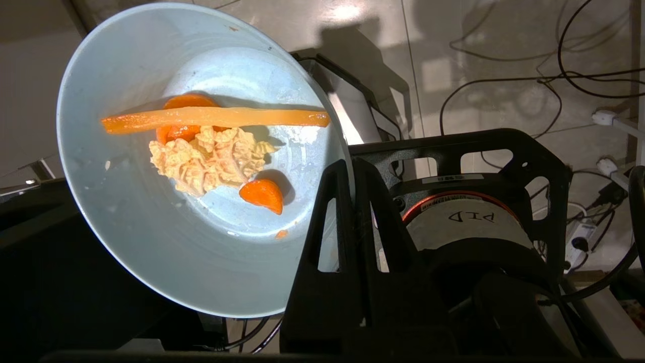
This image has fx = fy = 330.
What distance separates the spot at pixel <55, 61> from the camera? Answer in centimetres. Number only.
94.2
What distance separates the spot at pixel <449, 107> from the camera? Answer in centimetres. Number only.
102.5
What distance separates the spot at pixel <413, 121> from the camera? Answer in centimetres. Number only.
106.7
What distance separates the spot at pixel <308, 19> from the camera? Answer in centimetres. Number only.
99.3
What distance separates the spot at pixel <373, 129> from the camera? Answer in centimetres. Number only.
84.3
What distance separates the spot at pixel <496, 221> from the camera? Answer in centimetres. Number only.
17.2
